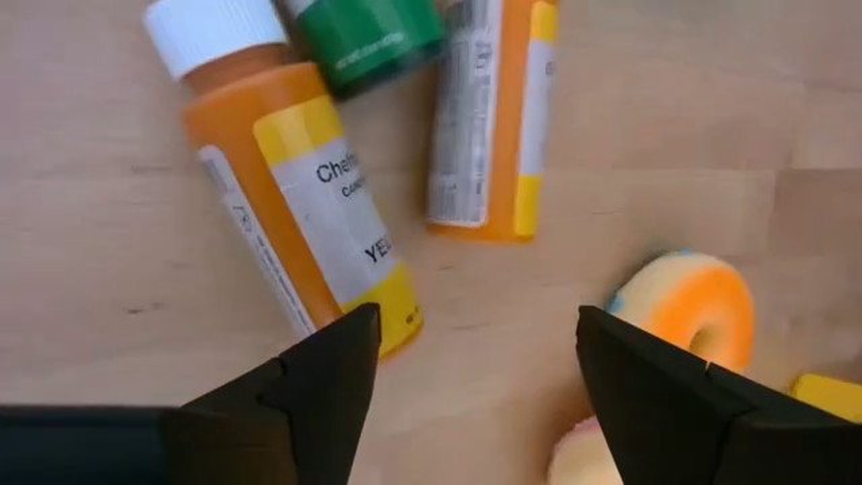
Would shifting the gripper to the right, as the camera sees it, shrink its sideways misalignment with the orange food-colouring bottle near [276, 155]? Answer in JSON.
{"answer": "no"}
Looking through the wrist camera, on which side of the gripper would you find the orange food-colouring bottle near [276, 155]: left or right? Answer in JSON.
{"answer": "left"}
